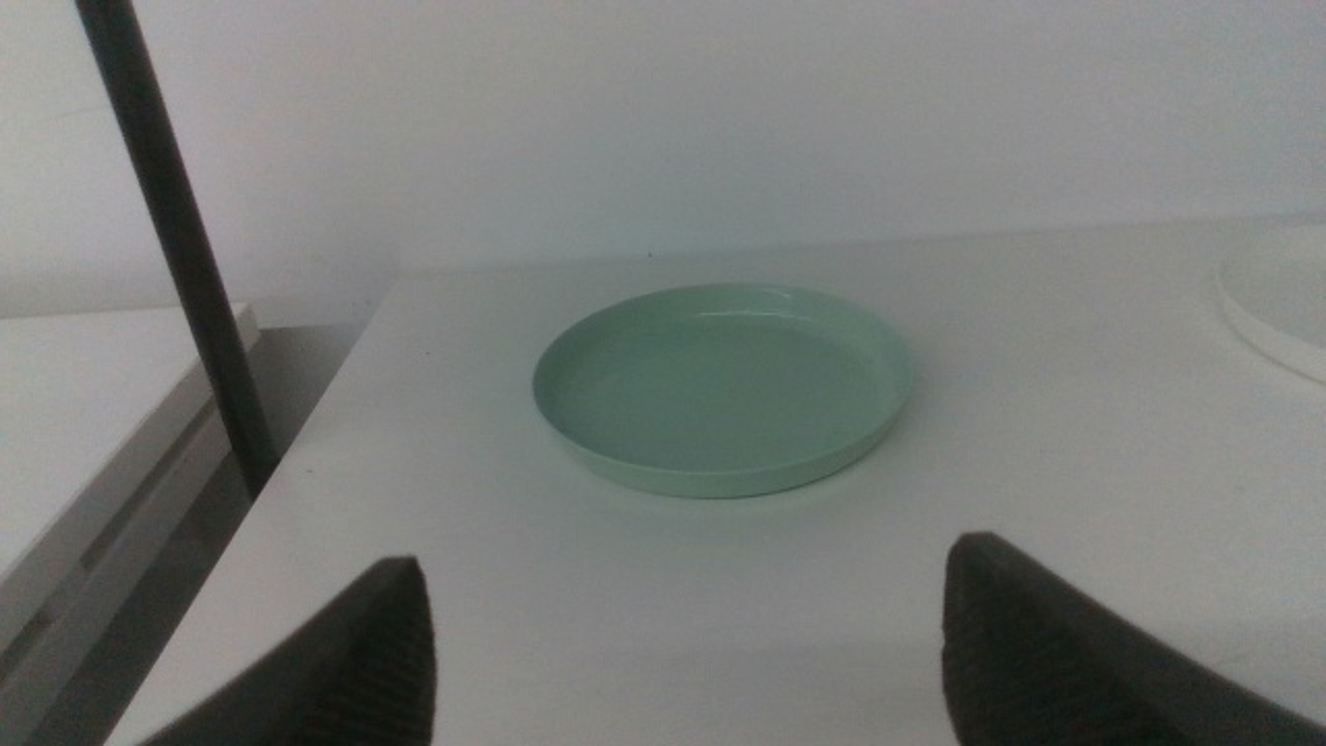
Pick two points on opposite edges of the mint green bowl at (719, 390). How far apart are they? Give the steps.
Real span ≈ 18.4 cm
Edge pixels: (535, 390), (908, 390)
Span in pixels = 908 - 535 = 373 px
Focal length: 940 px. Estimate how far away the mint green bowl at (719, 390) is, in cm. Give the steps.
Distance = focal length * real span / span in pixels = 940 * 18.4 / 373 = 46.4 cm
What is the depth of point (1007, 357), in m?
0.494
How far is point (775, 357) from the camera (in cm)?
50.8
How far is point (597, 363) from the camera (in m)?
0.515
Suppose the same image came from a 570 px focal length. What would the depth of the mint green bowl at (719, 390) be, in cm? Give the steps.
Distance = focal length * real span / span in pixels = 570 * 18.4 / 373 = 28.1 cm
